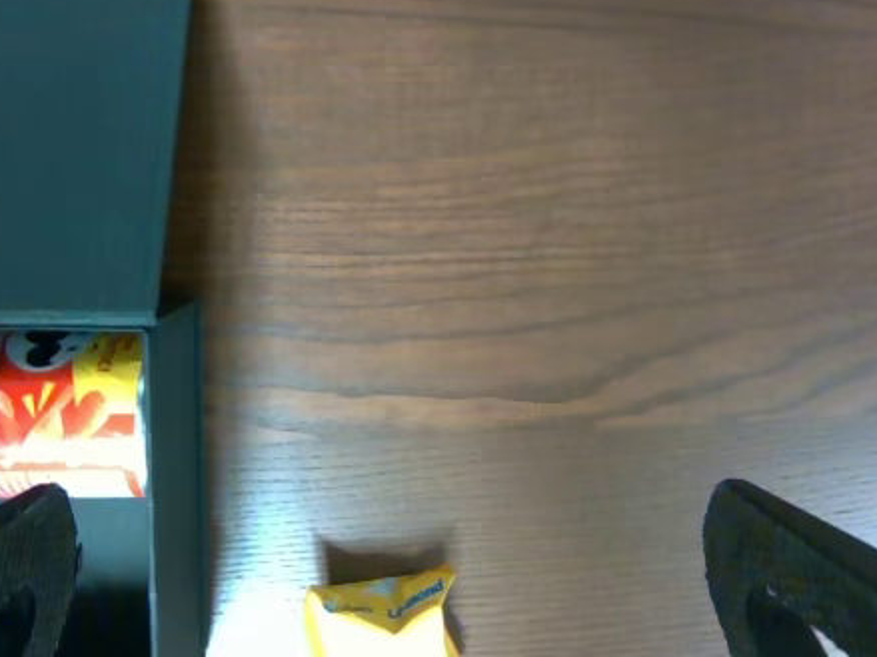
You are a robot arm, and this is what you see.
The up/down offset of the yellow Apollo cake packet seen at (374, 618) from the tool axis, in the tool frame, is 19 centimetres down.
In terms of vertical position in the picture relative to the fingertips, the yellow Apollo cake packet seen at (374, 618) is further down.
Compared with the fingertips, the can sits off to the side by 14 centimetres to the left.
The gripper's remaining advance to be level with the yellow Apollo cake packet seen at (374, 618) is 14 centimetres.
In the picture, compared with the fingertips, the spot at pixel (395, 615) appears lower.
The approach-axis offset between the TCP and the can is 12 centimetres.
